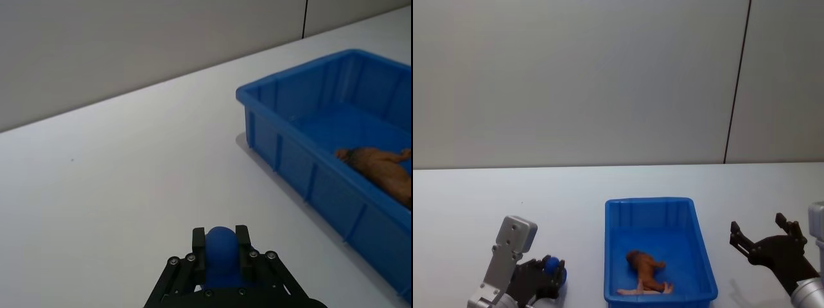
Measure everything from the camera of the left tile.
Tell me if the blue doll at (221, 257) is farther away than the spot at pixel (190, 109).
no

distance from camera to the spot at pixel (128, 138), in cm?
32.9 centimetres

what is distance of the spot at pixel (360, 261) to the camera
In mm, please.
190 millimetres

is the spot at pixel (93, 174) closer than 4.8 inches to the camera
no

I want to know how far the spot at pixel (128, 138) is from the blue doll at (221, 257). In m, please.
0.225 metres

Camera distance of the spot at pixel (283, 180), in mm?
255 millimetres

